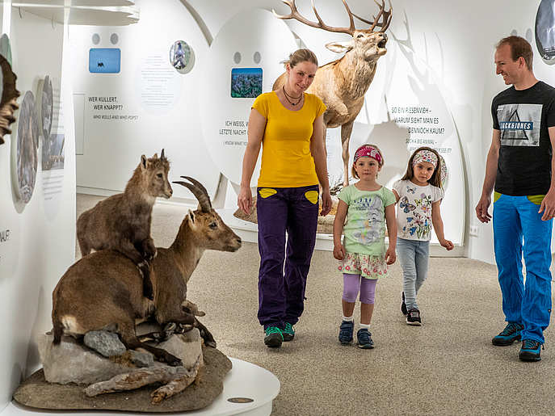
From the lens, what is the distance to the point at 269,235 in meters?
3.95

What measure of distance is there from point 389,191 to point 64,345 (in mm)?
2228

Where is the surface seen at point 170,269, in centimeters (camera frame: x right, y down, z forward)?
(-47, 27, 304)

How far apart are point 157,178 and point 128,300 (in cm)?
49

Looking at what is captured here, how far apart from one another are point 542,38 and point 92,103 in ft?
19.6

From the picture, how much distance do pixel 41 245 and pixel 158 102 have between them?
6.67 metres

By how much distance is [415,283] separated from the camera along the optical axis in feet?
16.0

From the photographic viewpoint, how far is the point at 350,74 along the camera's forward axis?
7.81m

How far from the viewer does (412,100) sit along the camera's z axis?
8102mm

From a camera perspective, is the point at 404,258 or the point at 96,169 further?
the point at 96,169

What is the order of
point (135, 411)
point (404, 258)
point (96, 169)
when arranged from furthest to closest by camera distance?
point (96, 169)
point (404, 258)
point (135, 411)

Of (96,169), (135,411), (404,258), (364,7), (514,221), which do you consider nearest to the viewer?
(135,411)

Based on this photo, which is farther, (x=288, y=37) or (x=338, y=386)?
(x=288, y=37)

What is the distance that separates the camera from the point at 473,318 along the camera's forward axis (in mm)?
4963

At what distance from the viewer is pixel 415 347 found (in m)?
4.16

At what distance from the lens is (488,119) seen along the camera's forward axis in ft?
25.4

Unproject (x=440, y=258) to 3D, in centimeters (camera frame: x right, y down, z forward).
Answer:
(184, 57, 784)

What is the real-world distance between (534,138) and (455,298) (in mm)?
2155

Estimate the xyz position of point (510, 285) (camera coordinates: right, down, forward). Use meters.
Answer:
(1.39, 0.46, 4.15)

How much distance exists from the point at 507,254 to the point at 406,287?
90cm

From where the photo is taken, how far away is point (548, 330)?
467cm

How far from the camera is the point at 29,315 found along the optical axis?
9.21 ft

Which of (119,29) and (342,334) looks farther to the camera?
(119,29)
